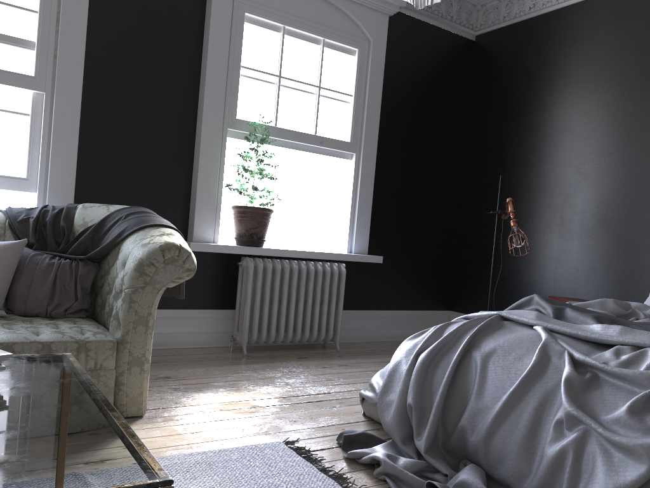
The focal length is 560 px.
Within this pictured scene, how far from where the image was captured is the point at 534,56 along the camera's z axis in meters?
5.82

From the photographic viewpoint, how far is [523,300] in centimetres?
336

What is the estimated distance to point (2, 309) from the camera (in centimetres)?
319

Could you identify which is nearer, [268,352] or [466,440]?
[466,440]

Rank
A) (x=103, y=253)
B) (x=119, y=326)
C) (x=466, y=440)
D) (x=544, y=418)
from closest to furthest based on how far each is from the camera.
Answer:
(x=544, y=418), (x=466, y=440), (x=119, y=326), (x=103, y=253)

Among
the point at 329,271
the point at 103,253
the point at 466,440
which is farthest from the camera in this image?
the point at 329,271

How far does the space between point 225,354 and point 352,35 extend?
3.24 metres

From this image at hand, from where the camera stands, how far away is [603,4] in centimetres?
522

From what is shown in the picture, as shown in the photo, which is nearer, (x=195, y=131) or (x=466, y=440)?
(x=466, y=440)

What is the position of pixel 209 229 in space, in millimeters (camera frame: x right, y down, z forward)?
(-978, -221, 4750)

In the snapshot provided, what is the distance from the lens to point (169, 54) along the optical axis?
4.60 m

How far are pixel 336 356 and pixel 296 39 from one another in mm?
2896

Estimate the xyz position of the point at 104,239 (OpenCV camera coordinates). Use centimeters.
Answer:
(-134, -10, 342)

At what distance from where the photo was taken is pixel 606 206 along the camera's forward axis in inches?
200

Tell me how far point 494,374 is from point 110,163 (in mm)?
3311

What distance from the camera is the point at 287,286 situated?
16.2ft

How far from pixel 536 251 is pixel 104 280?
414 cm

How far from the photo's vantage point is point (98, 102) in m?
4.33

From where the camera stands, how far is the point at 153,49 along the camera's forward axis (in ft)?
14.9

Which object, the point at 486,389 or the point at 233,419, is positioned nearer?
the point at 486,389

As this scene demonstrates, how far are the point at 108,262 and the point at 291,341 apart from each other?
2.13 meters

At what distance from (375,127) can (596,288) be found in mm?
2574

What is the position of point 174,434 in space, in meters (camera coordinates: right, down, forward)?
(-0.75, 0.89, 2.79)
